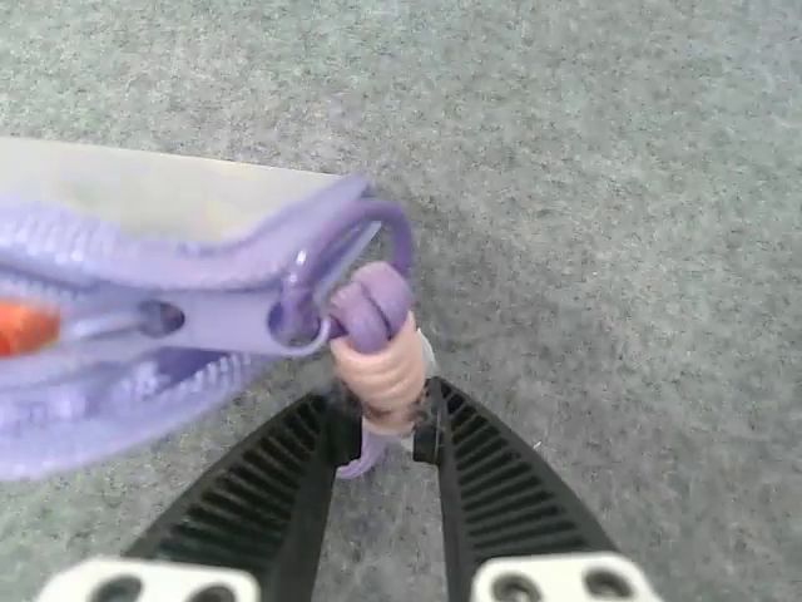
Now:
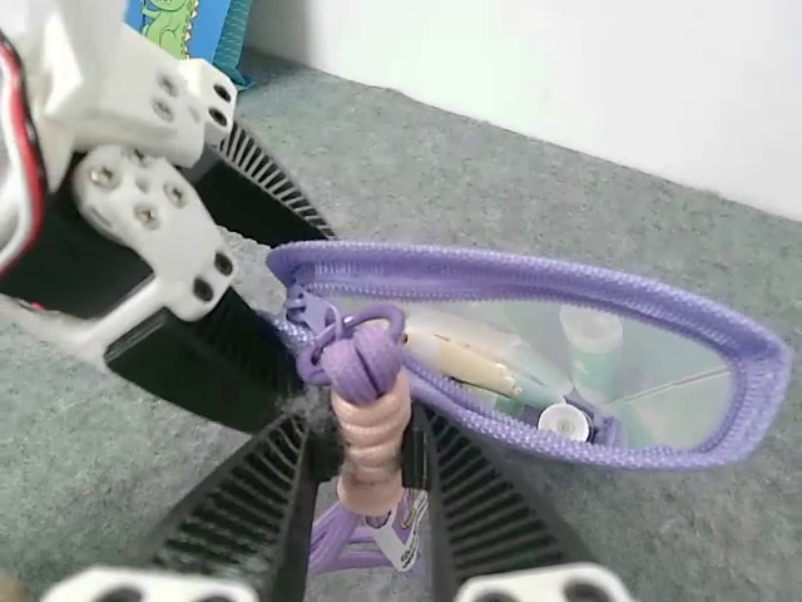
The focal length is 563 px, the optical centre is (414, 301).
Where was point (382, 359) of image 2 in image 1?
moved
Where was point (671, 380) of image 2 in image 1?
out of view
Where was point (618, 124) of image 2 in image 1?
out of view
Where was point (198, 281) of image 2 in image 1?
moved
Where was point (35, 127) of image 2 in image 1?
out of view
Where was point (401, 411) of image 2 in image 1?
moved
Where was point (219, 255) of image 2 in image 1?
moved
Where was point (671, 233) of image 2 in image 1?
out of view
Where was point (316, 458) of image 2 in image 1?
on the gripper
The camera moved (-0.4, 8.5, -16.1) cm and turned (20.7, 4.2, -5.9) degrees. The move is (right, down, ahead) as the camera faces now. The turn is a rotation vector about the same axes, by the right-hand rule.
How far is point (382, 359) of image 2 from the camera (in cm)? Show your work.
Same point in image 1: it moved, so can't triangulate
Estimated depth ≈ 11.3 cm
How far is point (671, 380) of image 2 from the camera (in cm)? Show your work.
Same point in image 1: out of view, so can't triangulate
Estimated depth ≈ 34.6 cm
